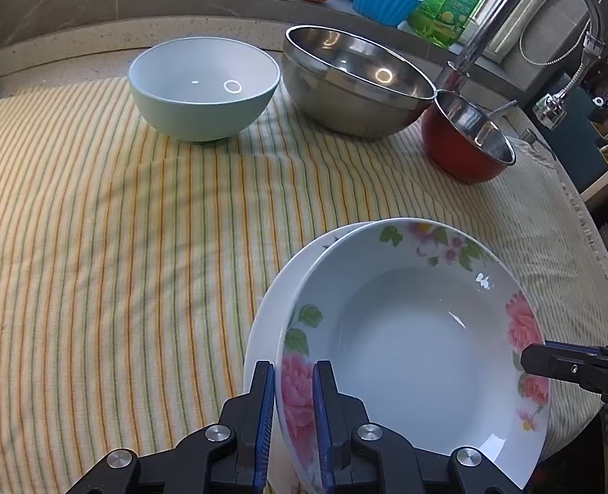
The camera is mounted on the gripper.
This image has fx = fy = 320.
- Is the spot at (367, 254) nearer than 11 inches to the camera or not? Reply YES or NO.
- YES.
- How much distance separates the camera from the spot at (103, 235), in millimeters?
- 175 millimeters.
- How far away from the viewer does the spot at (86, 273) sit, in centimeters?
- 16.1 centimeters.
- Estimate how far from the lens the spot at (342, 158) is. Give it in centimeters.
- 26.8 centimeters.
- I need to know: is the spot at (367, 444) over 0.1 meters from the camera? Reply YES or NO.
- NO.
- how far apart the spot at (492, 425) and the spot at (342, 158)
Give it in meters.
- 0.233 meters.
